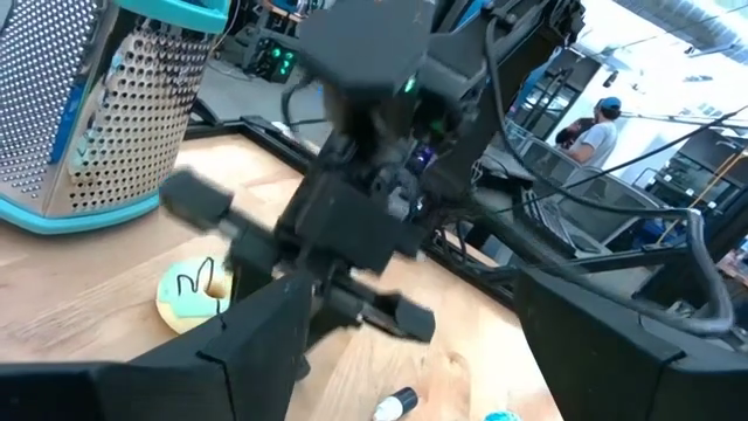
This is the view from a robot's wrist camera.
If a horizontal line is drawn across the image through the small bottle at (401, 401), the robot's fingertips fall above it.
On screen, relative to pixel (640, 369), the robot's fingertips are higher.
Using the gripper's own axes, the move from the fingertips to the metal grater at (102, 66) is 19.0 cm to the left, 6.3 cm up and 16.6 cm forward.
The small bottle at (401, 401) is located 25.8 cm from the end effector's fingertips.
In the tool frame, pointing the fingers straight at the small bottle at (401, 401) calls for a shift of 1.0 cm to the right and 20.7 cm down.
